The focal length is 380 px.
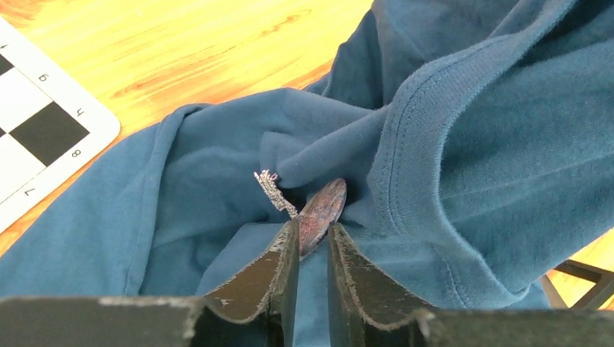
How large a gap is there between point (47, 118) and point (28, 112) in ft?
0.044

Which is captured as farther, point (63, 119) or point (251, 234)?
point (63, 119)

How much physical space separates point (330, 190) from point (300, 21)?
0.233 meters

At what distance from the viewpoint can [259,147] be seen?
9.55 inches

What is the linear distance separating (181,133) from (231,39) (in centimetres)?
11.7

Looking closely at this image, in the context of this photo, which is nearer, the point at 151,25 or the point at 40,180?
the point at 40,180

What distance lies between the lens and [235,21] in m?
0.334

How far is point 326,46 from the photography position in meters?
0.346

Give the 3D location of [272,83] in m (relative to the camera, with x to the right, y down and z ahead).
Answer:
(-0.029, -0.076, 0.322)

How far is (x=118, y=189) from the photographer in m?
0.250

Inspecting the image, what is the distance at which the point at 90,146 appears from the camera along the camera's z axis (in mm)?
274

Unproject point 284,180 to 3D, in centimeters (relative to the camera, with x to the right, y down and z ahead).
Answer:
(-1.2, 0.4, 19.8)

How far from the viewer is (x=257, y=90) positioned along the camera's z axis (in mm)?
317

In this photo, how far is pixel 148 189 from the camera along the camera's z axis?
243mm

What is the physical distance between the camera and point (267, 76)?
1.061 feet

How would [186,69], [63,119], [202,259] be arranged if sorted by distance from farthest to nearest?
[186,69] → [63,119] → [202,259]

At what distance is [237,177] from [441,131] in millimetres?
156

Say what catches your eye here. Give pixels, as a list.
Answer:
- shirt (482, 147)
- brooch (271, 189)
